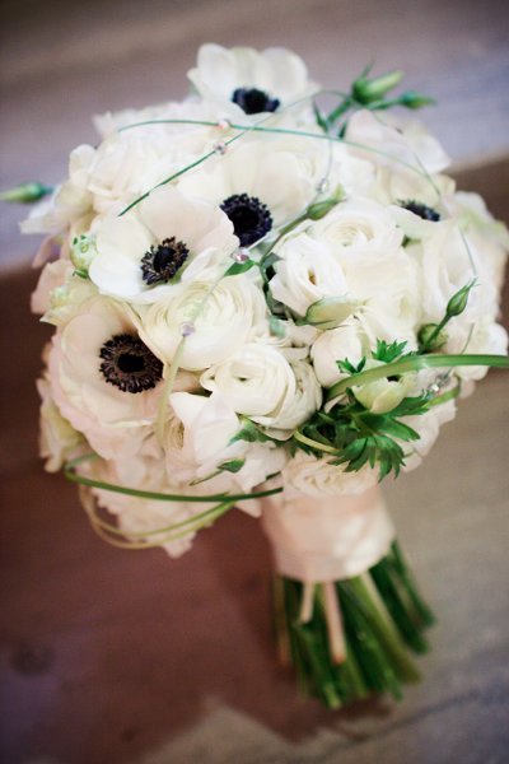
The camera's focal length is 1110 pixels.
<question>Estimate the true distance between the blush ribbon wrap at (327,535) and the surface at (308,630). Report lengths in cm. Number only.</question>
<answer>8.1</answer>
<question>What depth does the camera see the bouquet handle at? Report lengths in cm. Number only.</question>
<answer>61.3</answer>
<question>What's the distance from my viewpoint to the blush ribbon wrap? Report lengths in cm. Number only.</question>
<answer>57.2</answer>
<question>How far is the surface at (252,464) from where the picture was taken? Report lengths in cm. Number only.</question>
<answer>43.5</answer>
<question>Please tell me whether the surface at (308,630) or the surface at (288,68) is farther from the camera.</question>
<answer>surface at (308,630)</answer>
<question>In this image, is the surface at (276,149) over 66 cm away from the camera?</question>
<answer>no</answer>
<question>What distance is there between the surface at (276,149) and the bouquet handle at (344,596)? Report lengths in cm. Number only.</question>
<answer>26.7</answer>
